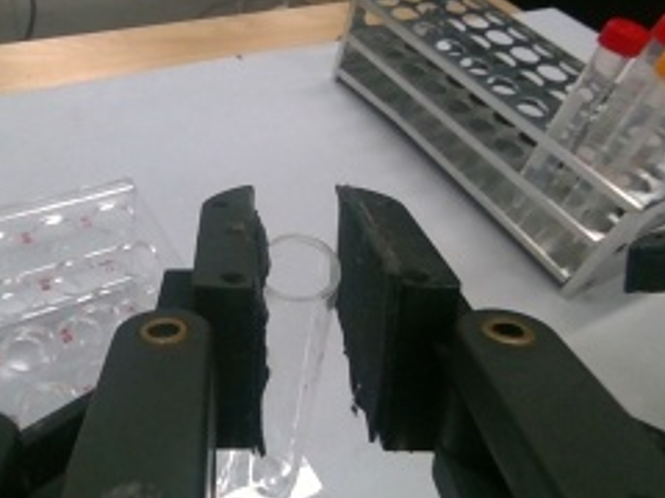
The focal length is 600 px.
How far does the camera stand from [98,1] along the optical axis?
1812 mm

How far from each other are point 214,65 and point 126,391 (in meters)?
0.44

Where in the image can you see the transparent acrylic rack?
[48, 278]

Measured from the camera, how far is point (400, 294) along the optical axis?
0.263 feet

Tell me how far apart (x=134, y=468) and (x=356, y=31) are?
44.2 cm

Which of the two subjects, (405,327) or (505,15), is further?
(505,15)

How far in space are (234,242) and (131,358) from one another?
0.03m

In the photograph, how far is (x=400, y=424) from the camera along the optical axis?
87mm

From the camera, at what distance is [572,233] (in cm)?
36.1

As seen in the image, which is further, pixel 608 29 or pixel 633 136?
pixel 633 136

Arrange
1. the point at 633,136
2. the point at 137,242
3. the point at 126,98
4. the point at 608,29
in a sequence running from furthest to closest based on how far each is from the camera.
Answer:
the point at 126,98 → the point at 633,136 → the point at 608,29 → the point at 137,242

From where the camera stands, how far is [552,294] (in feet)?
1.22

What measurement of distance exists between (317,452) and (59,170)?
8.69 inches

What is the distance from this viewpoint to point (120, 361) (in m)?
0.06

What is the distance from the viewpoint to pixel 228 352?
0.261 ft

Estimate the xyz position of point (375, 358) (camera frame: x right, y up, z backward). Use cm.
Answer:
(0.6, -1.5, -8.7)

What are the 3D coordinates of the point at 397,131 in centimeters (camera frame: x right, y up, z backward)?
(4.6, 8.7, -45.3)

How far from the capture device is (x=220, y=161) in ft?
1.25
